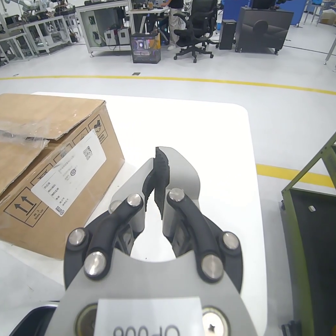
What is the length of the white label at <69, 176> at its widest or tallest, whichever is longer?
(A) 12cm (B) 24cm (C) 6cm
A
For this image, determine the depth of the white label at <69, 176>.
(A) 23cm (B) 2cm (C) 5cm (D) 11cm
A
